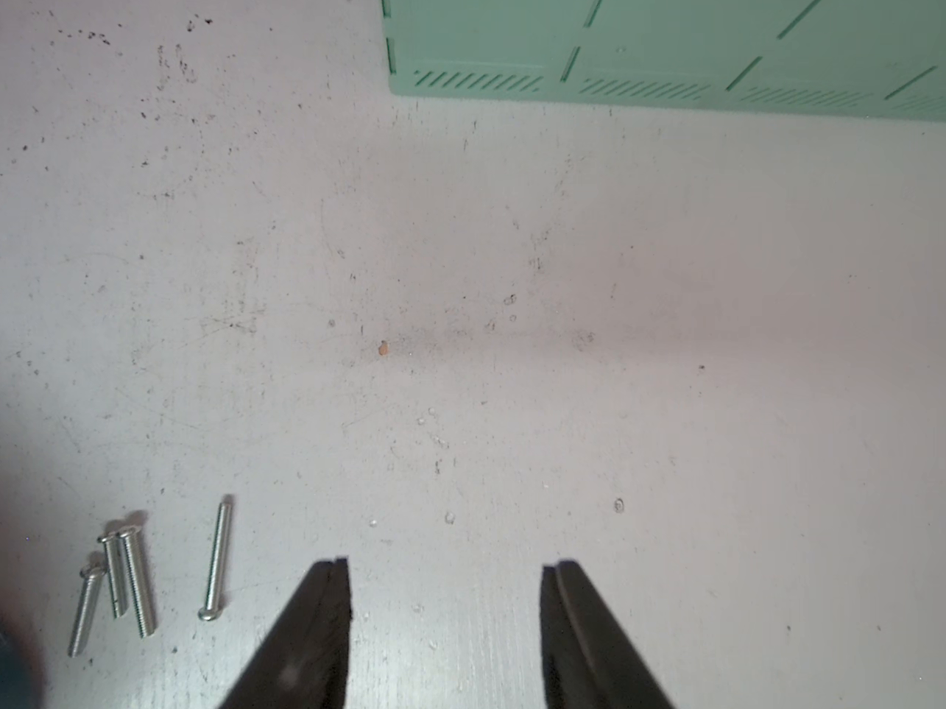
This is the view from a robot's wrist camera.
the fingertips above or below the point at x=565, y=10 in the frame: below
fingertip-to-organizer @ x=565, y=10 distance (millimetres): 192
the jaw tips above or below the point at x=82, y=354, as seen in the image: below
